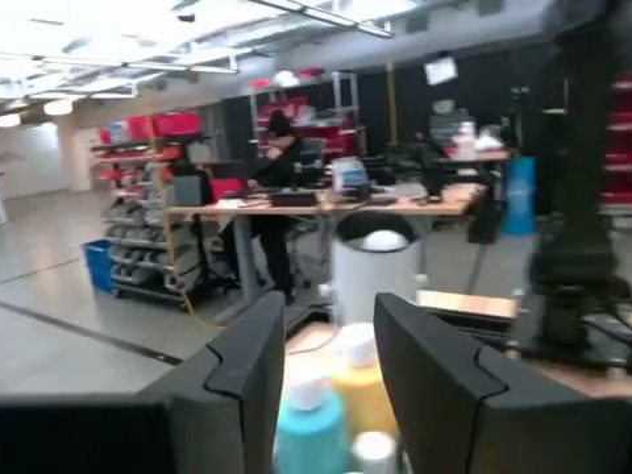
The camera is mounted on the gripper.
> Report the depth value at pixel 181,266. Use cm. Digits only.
294.4
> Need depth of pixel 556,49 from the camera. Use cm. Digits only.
43.2
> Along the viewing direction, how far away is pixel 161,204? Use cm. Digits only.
268.7
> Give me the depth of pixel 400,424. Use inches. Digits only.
3.5
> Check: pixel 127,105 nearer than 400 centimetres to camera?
no
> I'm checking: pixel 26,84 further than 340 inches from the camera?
no
